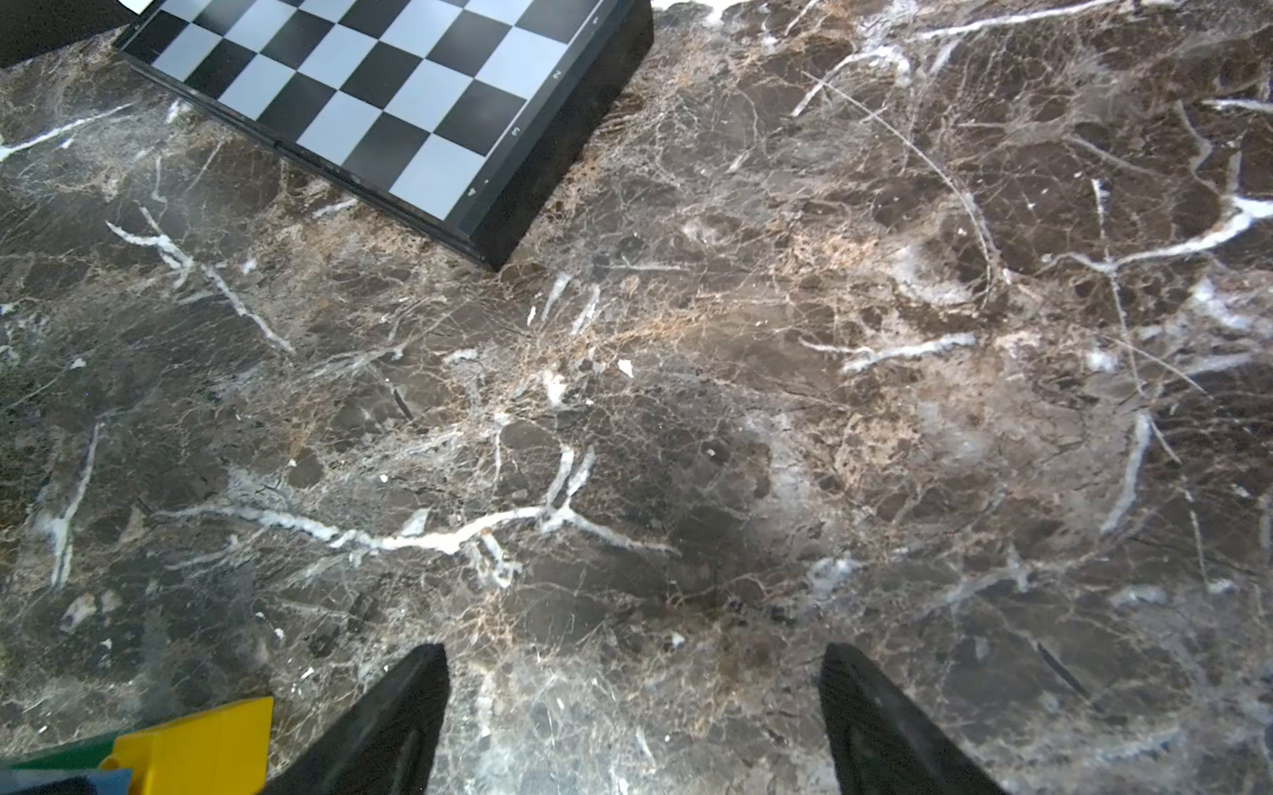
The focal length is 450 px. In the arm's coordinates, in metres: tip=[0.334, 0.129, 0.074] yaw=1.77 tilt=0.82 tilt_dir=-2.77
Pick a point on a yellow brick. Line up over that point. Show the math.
Yellow brick: pixel (198, 743)
Going straight down, the gripper lands at: (665, 630)
Error right in the picture ≈ -0.149 m
Error up in the picture ≈ -0.032 m
Picture right, in the arm's axes = (cos(yaw), sin(yaw)) = (cos(1.77), sin(1.77)) = (-0.198, 0.980)
Picture up, in the arm's axes = (-sin(yaw), cos(yaw)) = (-0.980, -0.198)
Move = error right × picture right + error up × picture up = -0.149 × (-0.198, 0.980) + (-0.032) × (-0.980, -0.198) = (0.061, -0.140) m
Goal = tip + move = (0.334, 0.129) + (0.061, -0.140) = (0.395, -0.011) m
Distance to move = √(0.061² + (-0.140)²) = 0.153 m
Already lined up (within 0.02 m)? 0.153 ≥ 0.02, so no
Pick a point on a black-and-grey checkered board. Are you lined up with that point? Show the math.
Black-and-grey checkered board: pixel (384, 90)
Going straight down, the gripper lands at: (665, 630)
Error right in the picture ≈ -0.125 m
Error up in the picture ≈ 0.217 m
Picture right, in the arm's axes = (cos(yaw), sin(yaw)) = (cos(1.77), sin(1.77)) = (-0.198, 0.980)
Picture up, in the arm's axes = (-sin(yaw), cos(yaw)) = (-0.980, -0.198)
Move = error right × picture right + error up × picture up = -0.125 × (-0.198, 0.980) + 0.217 × (-0.980, -0.198) = (-0.188, -0.165) m
Goal = tip + move = (0.334, 0.129) + (-0.188, -0.165) = (0.146, -0.036) m
Distance to move = √((-0.188)² + (-0.165)²) = 0.250 m
Lined up (within 0.02 m)? 0.250 ≥ 0.02, so no
